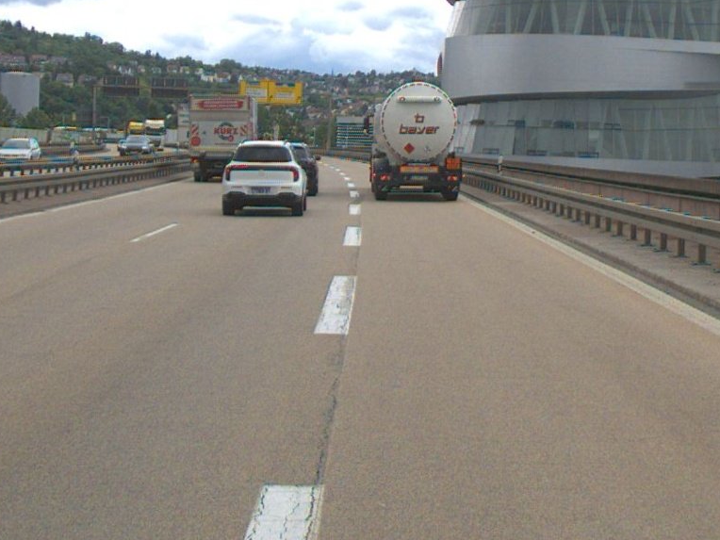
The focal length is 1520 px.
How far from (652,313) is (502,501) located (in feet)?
26.8

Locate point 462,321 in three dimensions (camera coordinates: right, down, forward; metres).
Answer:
(0.93, 0.44, 13.90)

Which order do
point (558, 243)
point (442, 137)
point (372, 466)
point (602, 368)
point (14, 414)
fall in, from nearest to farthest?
point (372, 466), point (14, 414), point (602, 368), point (558, 243), point (442, 137)

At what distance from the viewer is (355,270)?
19.4 metres

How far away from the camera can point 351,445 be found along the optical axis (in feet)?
26.6

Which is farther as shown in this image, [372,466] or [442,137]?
[442,137]

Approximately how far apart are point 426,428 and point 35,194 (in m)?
33.3

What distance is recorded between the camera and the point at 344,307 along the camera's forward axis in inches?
590

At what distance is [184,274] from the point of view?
1850 cm

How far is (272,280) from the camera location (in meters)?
17.8

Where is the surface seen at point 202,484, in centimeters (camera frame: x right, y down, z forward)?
(-73, 94, 711)

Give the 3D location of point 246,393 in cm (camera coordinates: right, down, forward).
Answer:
(-72, 74, 971)

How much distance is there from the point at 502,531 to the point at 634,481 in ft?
4.24

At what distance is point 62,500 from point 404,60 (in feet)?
124

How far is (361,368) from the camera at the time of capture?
1095 cm

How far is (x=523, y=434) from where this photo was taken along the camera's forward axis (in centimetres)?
838

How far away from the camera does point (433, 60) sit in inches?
1730

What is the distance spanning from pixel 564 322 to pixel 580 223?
1610cm

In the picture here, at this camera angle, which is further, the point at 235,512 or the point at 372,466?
the point at 372,466

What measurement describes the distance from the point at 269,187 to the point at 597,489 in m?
26.9

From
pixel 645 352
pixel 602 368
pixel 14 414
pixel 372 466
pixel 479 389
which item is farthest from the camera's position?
pixel 645 352

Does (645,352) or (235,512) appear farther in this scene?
(645,352)

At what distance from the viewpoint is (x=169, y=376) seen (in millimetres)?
10445
